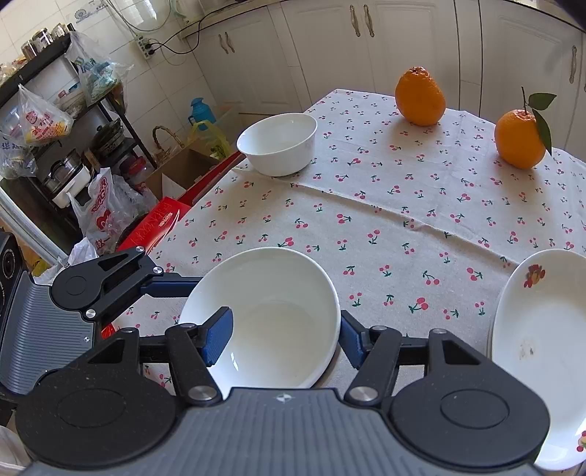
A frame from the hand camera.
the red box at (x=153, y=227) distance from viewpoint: 0.638 meters.
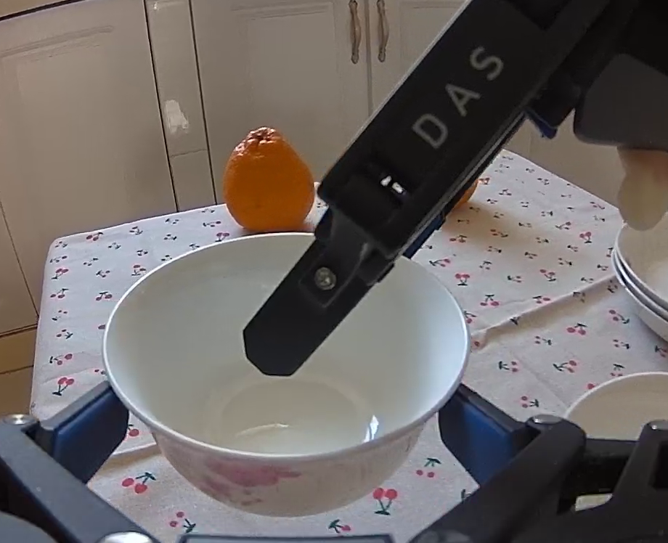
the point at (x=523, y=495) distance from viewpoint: 0.074 meters.
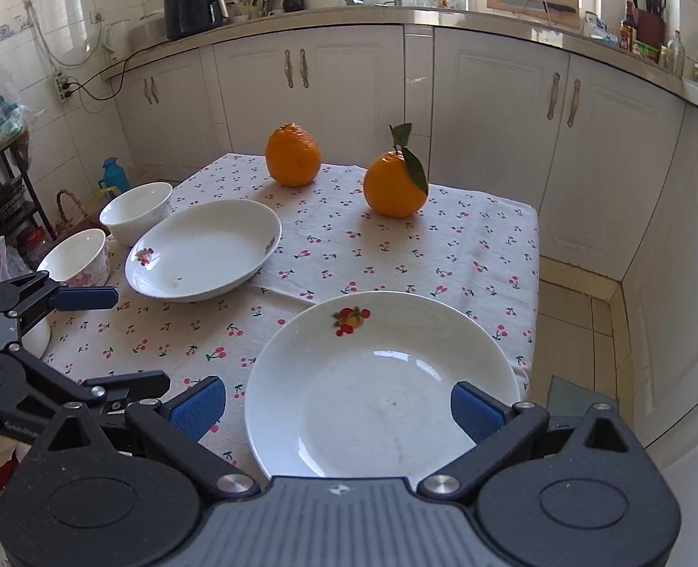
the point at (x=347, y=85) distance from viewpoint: 0.995 meters.
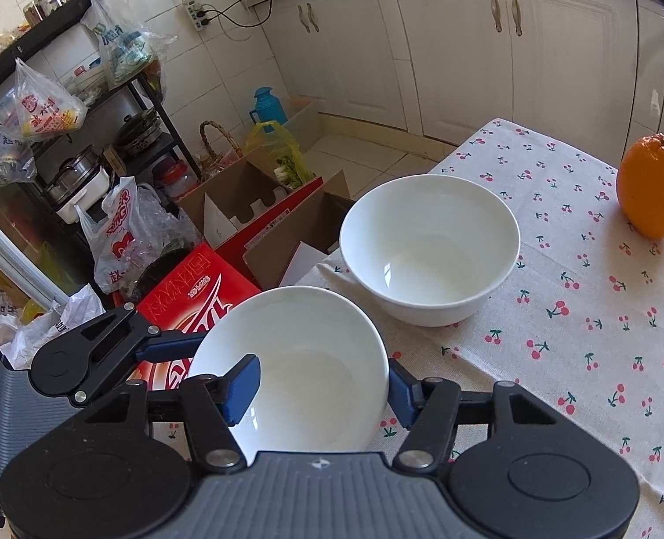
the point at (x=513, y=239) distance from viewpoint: 0.173 meters.
